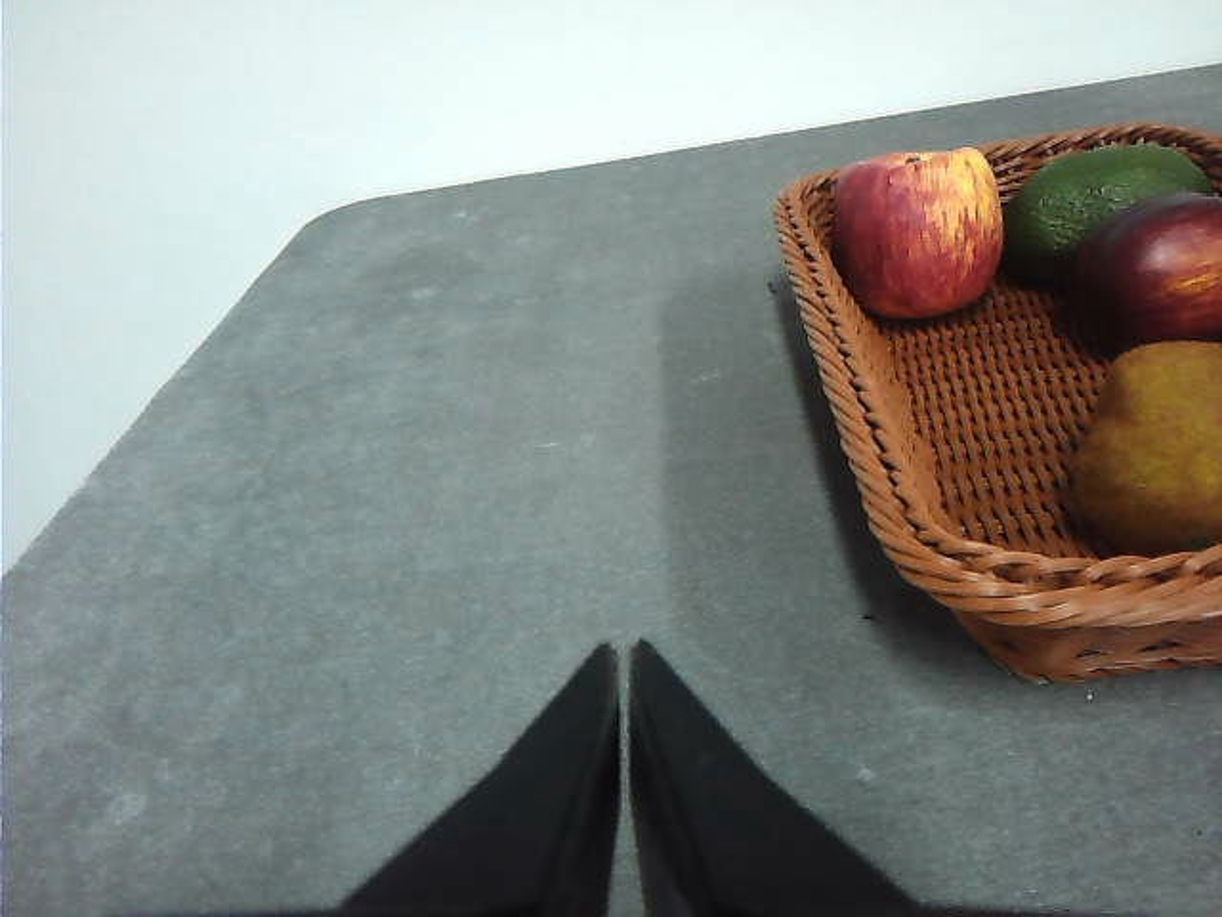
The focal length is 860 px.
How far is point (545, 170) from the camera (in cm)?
71.4
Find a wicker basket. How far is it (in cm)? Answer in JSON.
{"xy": [961, 409], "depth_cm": 33.2}
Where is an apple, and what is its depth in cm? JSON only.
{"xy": [919, 214], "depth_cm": 35.2}
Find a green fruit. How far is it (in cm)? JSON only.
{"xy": [1079, 190], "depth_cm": 36.5}
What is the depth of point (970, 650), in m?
0.25
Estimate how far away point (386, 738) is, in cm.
26.2
